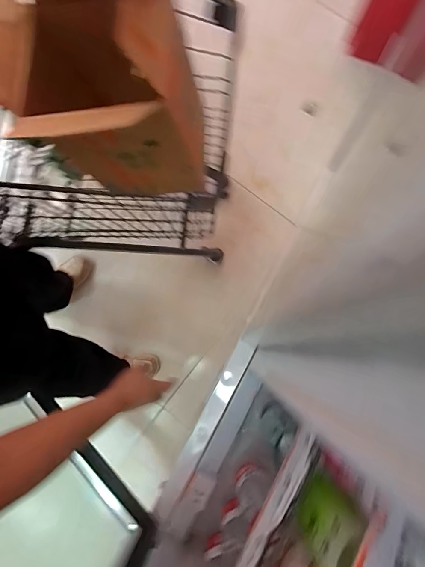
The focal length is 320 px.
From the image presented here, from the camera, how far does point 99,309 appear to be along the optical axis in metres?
1.031

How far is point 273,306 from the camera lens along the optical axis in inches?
41.54

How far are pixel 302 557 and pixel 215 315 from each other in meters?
0.725

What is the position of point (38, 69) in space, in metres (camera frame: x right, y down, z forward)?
(-0.274, -0.337, 0.520)

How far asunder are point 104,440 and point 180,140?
880 millimetres

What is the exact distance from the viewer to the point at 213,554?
69.4cm

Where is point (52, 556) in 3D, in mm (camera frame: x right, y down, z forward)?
(-465, 792, 935)

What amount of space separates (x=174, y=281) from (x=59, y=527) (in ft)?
2.865

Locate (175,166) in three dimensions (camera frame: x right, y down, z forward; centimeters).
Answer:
(-6.7, -21.4, 59.9)

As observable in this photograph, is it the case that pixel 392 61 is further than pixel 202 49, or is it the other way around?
pixel 392 61

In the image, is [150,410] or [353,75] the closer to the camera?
[150,410]

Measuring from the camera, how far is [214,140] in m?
0.743

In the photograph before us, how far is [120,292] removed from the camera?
105.9 centimetres

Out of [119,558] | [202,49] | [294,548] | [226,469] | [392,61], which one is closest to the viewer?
[294,548]

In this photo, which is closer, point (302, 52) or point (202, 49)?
point (202, 49)

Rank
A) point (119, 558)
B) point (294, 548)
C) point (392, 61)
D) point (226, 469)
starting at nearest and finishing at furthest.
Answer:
1. point (294, 548)
2. point (226, 469)
3. point (119, 558)
4. point (392, 61)

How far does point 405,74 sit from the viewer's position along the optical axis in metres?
1.093

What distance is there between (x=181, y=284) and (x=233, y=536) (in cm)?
68.6

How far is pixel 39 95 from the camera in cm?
53.7

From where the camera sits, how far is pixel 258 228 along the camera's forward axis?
3.715ft

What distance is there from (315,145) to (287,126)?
122mm

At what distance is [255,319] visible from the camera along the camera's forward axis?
3.432ft

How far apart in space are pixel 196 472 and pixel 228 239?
0.703 metres
